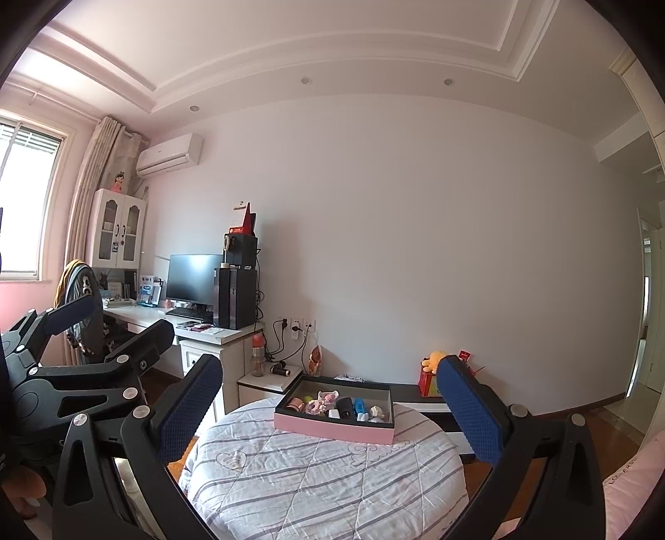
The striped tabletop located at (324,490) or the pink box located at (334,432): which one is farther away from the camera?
The pink box
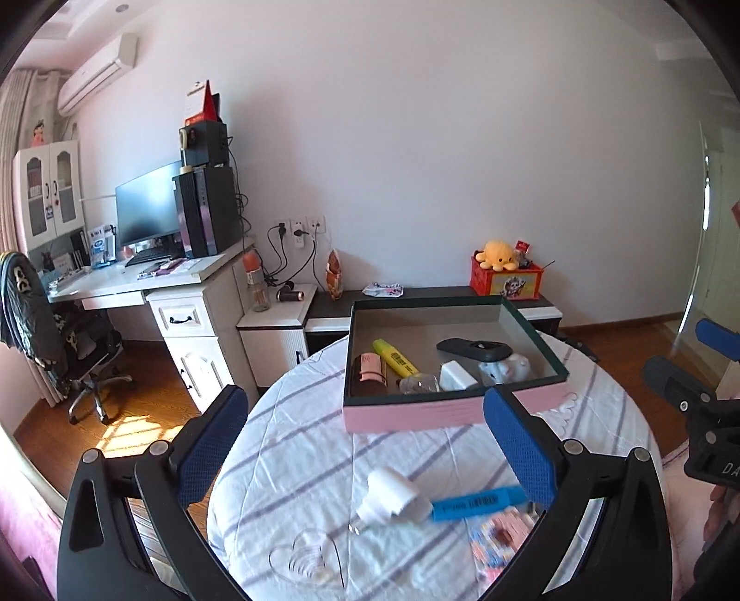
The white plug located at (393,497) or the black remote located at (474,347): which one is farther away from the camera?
The black remote
